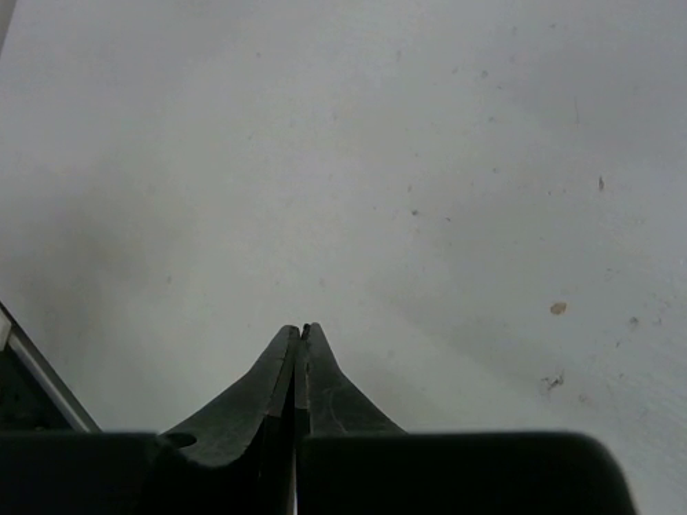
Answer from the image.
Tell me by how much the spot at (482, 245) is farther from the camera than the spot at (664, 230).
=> About 33 mm.
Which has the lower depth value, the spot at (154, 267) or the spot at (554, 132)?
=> The spot at (554, 132).
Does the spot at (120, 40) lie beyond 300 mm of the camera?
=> Yes.
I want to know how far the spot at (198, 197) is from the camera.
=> About 309 mm.
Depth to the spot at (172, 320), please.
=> About 313 mm.
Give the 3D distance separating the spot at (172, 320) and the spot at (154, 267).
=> About 37 mm.
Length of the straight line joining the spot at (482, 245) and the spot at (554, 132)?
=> About 49 mm.
